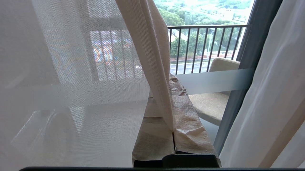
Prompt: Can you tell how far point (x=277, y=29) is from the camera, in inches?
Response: 17.2 inches

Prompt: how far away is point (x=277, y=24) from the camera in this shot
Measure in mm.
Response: 436 millimeters

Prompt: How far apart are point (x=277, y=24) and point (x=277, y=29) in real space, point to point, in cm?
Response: 1.7 centimeters

